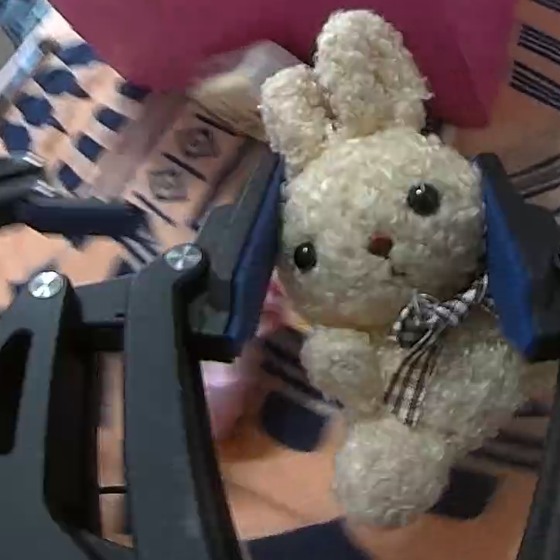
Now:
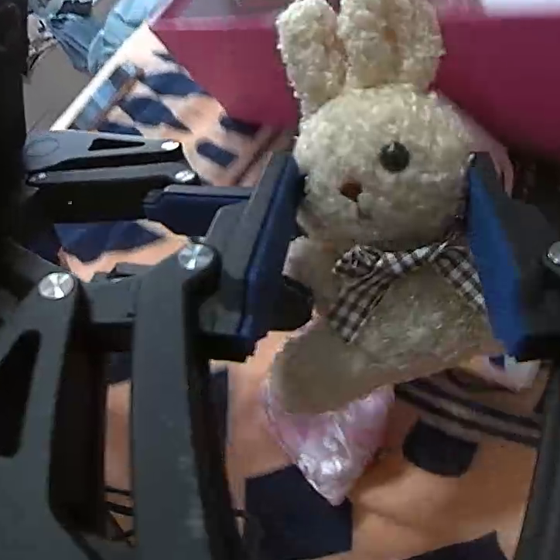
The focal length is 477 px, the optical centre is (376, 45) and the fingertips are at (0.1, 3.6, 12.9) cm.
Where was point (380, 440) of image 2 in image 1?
[236, 415]
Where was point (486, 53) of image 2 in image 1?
out of view
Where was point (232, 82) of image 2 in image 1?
[123, 45]
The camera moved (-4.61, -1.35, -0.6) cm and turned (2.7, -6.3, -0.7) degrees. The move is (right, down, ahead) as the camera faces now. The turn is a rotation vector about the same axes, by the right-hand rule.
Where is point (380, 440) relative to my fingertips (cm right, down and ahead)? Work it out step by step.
Match in image 1: (236, 415)
Lens distortion: too large to triangulate
Depth: about 14.0 cm
Right of the camera: about 0.1 cm
Down from the camera: about 15.6 cm
Offset = (right, down, depth) - fingertips = (0.1, 15.6, 14.0) - (0.1, 3.6, 12.9) = (0.0, 12.0, 1.1) cm
Would the fingertips close on that exact spot? no
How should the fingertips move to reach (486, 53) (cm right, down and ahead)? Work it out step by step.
Match in image 1: out of view, so can't triangulate
Depth: about 17.8 cm
Right of the camera = (x - centre x) * depth / focal length = (486 - 376) * 17.8 / 477 = 4.1 cm
Down from the camera = (y - centre y) * depth / focal length = (53 - 45) * 17.8 / 477 = 0.3 cm
Offset = (right, down, depth) - fingertips = (4.1, 0.3, 17.8) - (0.1, 3.6, 12.9) = (4.0, -3.3, 4.9) cm
Would the fingertips close on that exact spot? no
